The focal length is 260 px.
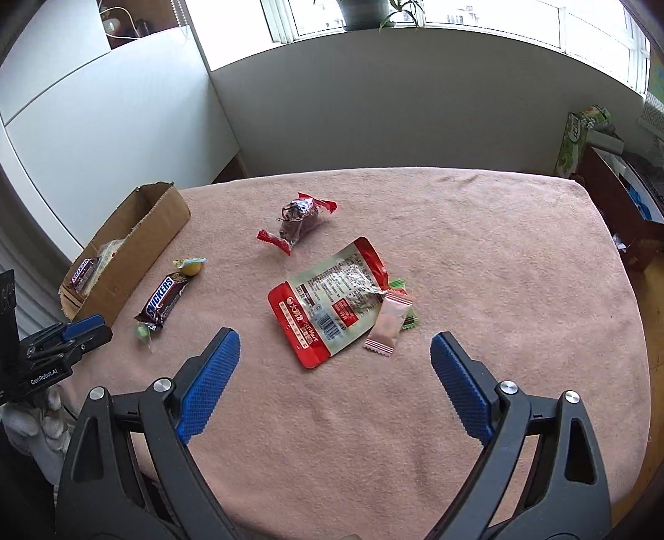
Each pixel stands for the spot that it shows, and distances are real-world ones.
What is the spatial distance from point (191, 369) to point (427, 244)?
0.220m

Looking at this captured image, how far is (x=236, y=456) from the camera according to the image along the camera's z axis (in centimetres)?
14.8

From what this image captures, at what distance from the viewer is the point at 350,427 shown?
0.504 feet

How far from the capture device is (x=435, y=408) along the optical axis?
146 mm

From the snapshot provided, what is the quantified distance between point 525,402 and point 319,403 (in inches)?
5.57

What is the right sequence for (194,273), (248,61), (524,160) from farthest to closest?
(524,160)
(248,61)
(194,273)

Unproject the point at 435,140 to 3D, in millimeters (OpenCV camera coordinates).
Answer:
(311, -384, 656)

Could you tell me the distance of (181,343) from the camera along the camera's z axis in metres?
0.221

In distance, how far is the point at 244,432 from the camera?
16.1 cm

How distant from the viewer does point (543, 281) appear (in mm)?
178

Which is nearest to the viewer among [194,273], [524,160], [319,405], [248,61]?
[319,405]

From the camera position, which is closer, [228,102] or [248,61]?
[248,61]

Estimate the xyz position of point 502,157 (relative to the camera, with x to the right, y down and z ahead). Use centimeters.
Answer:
(54.0, -35.2, 62.6)

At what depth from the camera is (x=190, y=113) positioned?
1.830 ft

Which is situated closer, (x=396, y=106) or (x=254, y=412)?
(x=254, y=412)

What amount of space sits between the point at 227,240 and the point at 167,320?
123 mm

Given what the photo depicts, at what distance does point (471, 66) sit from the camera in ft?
1.444

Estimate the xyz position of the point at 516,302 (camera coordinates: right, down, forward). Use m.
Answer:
(0.156, 0.029, 0.177)

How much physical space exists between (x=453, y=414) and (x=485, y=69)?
76.3 cm

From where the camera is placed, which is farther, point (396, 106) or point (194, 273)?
point (396, 106)

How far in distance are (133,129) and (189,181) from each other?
0.239 meters

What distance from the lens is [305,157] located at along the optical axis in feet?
2.627

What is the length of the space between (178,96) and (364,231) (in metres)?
0.675
